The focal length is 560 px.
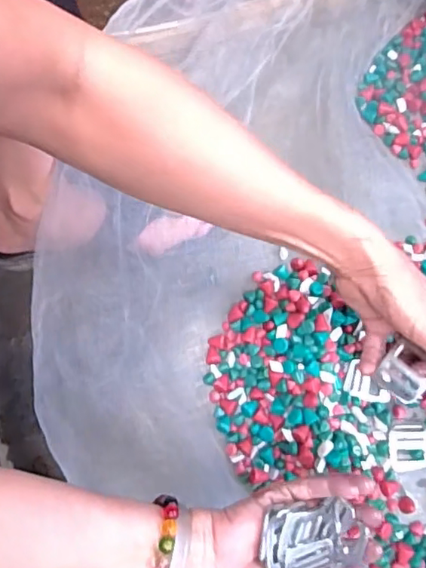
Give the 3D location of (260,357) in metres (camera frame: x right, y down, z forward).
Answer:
(0.047, 0.070, 0.531)

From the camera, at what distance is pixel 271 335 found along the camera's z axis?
53.2 centimetres

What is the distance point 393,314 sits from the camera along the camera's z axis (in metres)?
0.357

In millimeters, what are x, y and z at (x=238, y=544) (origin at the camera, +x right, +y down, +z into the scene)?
(18, 167, 365)

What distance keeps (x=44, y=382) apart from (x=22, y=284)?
0.436ft

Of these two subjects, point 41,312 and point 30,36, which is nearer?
point 30,36

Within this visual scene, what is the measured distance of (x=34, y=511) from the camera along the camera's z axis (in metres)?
0.324

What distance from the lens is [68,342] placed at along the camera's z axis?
47.3 cm

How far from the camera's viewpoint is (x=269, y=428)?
0.517m

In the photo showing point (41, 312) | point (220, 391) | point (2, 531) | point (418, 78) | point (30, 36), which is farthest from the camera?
point (418, 78)

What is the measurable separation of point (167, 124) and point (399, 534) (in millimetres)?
409

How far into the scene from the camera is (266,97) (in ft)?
1.925

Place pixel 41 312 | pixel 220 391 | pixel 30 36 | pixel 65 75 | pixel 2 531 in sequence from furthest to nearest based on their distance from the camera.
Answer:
pixel 220 391
pixel 41 312
pixel 2 531
pixel 65 75
pixel 30 36

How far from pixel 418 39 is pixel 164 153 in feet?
1.435

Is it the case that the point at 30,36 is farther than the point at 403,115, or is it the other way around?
the point at 403,115

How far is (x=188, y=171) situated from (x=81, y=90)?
0.231 ft

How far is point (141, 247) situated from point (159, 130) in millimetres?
242

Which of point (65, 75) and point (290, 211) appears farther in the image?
point (290, 211)

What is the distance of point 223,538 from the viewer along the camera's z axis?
0.364 m

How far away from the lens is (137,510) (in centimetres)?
36.1

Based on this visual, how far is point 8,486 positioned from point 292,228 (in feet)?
0.730

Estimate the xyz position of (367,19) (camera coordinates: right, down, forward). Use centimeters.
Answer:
(16.8, -28.7, 57.9)

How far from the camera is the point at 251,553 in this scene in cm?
37.1
